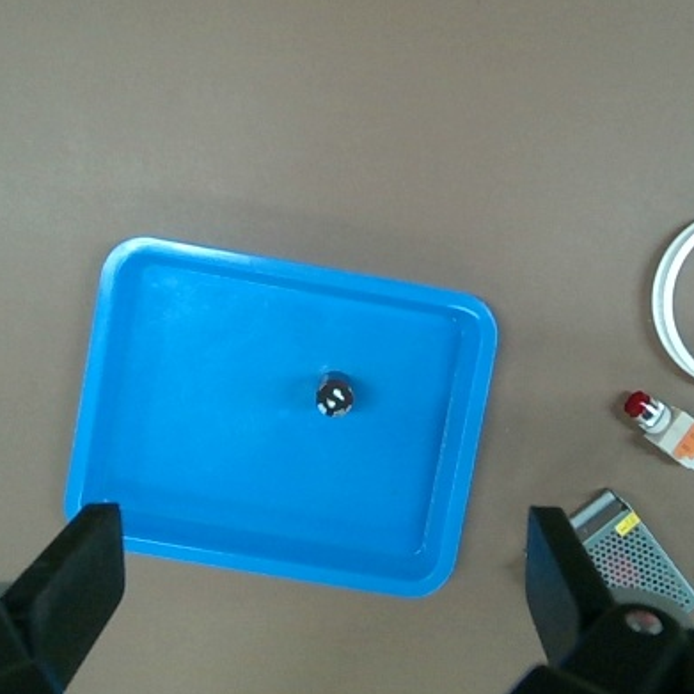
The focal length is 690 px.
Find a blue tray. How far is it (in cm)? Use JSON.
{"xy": [203, 435], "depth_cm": 60.0}
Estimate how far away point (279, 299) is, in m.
0.598
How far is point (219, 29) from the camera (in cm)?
58.9
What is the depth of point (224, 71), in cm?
59.1
